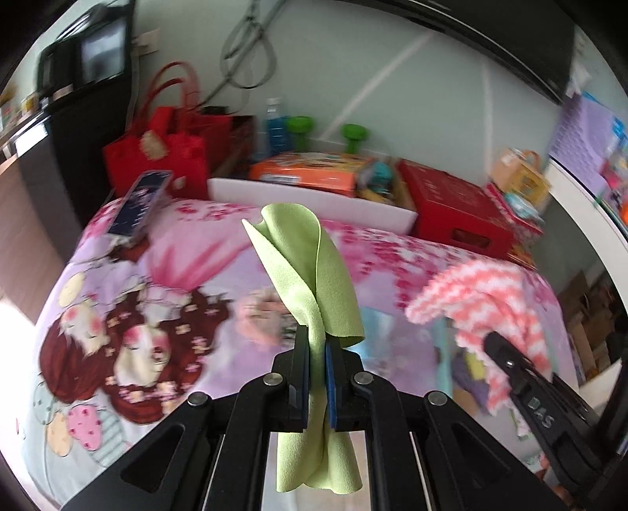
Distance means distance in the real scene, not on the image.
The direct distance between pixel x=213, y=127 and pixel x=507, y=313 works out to five hundred thirty-two millimetres.
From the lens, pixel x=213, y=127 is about three hundred ninety millimetres away.
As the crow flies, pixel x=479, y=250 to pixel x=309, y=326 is six hundred fourteen millimetres.
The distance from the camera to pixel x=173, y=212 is three hundred ninety millimetres.
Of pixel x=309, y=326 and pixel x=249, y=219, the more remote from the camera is pixel x=249, y=219.
